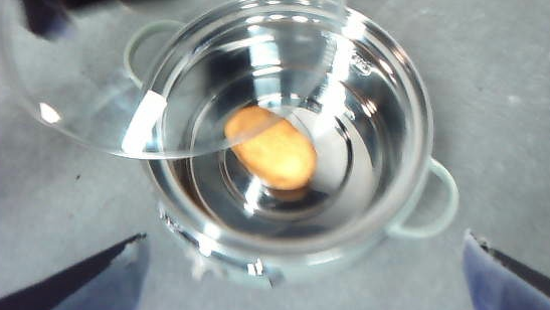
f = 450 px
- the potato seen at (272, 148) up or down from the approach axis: Down.
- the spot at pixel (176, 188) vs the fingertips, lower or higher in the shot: Higher.
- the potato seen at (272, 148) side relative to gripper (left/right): Left.
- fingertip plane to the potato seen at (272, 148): 25.0 cm.
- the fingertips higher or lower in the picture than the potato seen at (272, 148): Lower.
